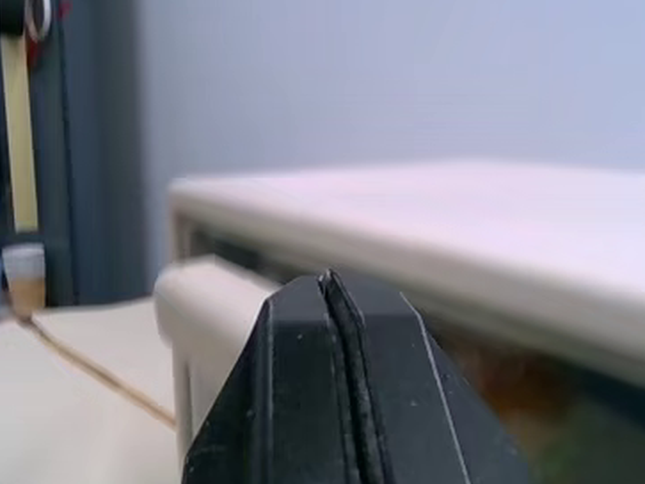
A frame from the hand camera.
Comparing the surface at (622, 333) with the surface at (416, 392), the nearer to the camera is the surface at (416, 392).
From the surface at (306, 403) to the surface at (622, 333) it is 0.096m.
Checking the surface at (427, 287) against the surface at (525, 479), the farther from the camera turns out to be the surface at (427, 287).
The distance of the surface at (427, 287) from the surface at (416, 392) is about 0.120m.
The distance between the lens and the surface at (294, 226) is 0.235m.
